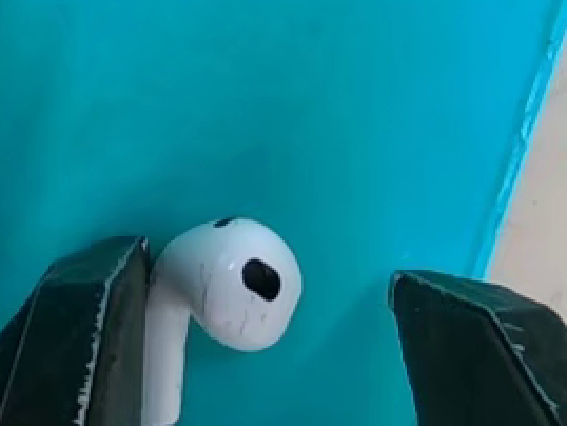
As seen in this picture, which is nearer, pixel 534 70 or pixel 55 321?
pixel 55 321

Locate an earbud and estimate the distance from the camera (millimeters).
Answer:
[216,296], 96 millimeters

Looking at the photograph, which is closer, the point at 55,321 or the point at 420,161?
the point at 55,321

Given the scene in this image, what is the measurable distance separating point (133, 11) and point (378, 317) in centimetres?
4.9

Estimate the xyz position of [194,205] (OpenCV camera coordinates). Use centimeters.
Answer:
(-1.1, -0.1, 9.8)

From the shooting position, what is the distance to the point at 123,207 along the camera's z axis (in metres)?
0.096

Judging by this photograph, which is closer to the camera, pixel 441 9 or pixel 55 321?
pixel 55 321

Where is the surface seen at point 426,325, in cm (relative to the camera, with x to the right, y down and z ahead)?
(1.7, 1.3, 9.9)

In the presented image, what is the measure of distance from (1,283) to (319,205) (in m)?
0.039

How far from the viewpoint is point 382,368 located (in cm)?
11.1

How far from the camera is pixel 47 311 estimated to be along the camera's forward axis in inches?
3.14

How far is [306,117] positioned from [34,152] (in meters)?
0.032

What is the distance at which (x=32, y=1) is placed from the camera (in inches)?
3.41

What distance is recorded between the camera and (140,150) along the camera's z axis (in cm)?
9.5

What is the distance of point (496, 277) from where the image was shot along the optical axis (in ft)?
0.380

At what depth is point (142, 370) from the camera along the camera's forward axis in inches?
3.82

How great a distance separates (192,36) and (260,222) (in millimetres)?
23

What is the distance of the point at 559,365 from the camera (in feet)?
0.245
